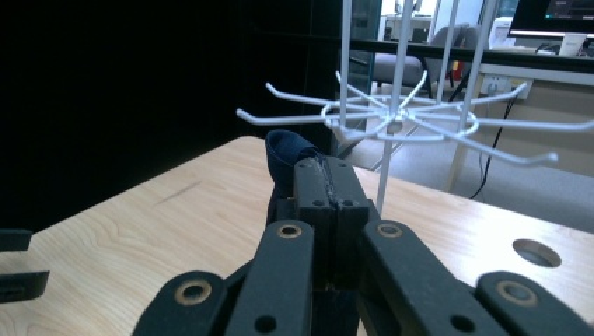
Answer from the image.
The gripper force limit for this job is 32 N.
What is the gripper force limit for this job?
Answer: The gripper force limit is 32 N.
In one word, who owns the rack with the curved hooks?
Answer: Unknown
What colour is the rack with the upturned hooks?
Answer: The rack is white.
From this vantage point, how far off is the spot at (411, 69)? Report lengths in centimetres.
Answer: 300.2 centimetres
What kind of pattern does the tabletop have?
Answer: A wood grain pattern
